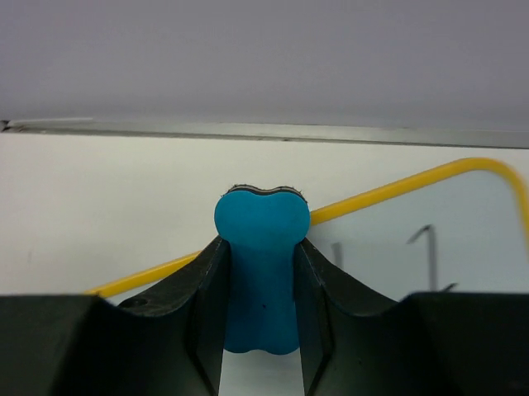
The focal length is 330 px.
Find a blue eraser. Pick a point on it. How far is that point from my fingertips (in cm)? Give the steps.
Where the fingertips would meet: pixel (256, 237), depth ≈ 14.9 cm
Blue eraser: pixel (262, 272), depth ≈ 13.2 cm
Ahead = object depth - fingertip depth = 13.2 - 14.9 = -1.7 cm
Right of the fingertips ≈ 0.3 cm
Down from the fingertips ≈ 1.2 cm
Distance = √(ahead² + right² + down²) = √((-1.7)² + 0.3² + 1.2²) = 2.1 cm
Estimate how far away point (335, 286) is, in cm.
8.6
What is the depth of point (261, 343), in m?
0.138
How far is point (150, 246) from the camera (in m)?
0.375
